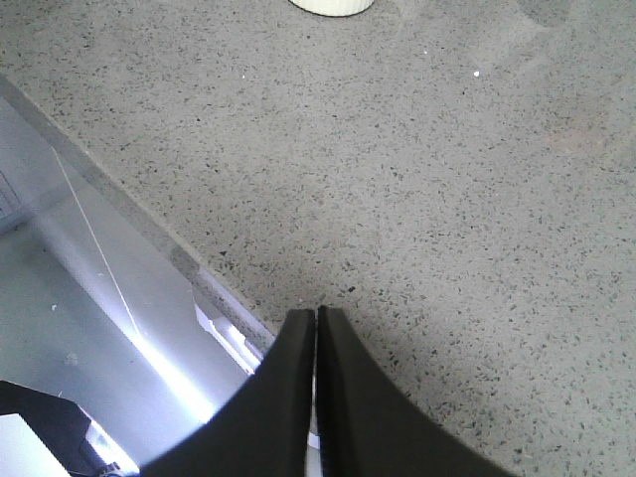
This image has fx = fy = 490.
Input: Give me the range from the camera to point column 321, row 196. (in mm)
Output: 271
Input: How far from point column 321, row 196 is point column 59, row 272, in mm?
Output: 1030
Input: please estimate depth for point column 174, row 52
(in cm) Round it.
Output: 32
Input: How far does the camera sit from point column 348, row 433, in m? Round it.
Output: 0.07
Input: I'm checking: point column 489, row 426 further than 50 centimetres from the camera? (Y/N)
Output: N
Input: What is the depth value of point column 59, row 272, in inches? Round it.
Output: 44
